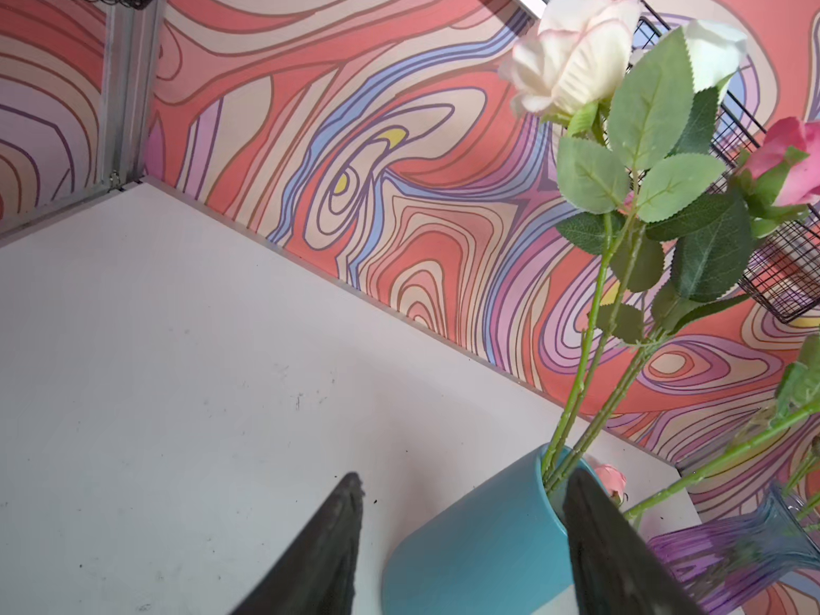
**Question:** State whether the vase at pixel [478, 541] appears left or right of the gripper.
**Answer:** Right.

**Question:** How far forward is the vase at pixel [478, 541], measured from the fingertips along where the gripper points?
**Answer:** 0.09 metres.

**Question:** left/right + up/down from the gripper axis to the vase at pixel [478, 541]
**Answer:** Right: 0.01 metres, down: 0.18 metres.

